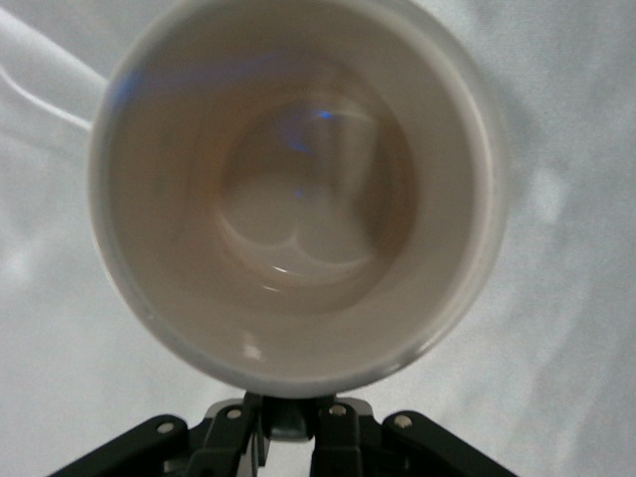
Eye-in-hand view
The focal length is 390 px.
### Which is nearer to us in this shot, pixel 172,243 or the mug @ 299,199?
pixel 172,243

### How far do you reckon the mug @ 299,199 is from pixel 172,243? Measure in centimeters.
6.5

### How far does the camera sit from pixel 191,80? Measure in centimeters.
11.4

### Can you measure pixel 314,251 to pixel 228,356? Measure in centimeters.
7.9

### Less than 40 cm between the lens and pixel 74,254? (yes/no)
yes

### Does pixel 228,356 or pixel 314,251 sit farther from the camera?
pixel 314,251

